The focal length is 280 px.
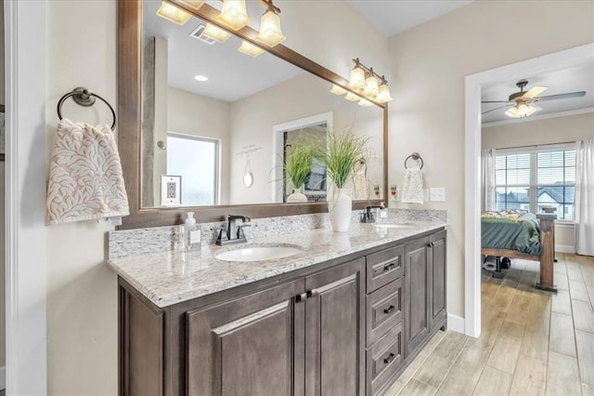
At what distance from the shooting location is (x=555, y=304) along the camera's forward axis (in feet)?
9.46

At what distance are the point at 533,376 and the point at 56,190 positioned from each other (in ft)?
8.81

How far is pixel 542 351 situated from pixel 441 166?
153 cm

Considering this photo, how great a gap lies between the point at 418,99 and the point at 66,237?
276 centimetres

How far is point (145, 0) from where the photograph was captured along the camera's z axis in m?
1.23

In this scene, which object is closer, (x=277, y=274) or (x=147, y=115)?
(x=277, y=274)

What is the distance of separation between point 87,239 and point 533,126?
738cm

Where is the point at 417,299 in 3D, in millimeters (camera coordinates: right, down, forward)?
(817, 691, 1926)

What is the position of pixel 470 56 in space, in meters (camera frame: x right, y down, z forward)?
(1.44, -1.18, 2.35)

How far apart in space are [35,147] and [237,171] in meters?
0.87

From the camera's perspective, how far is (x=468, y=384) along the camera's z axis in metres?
1.72

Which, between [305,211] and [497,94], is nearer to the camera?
[305,211]

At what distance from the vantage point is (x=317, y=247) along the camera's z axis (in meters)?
1.35

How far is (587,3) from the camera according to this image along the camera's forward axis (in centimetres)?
185

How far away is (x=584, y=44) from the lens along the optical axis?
6.13 ft

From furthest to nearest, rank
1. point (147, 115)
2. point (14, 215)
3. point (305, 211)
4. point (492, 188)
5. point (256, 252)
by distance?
point (492, 188) → point (305, 211) → point (256, 252) → point (147, 115) → point (14, 215)

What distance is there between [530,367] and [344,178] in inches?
68.3

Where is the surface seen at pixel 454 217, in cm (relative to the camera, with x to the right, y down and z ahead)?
(134, 16, 242)

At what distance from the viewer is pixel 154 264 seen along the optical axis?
1.04 meters

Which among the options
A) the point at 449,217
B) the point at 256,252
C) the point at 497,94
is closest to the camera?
the point at 256,252

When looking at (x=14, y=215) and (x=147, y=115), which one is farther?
(x=147, y=115)

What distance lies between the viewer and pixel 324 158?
2061 millimetres

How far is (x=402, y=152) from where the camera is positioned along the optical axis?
275 centimetres
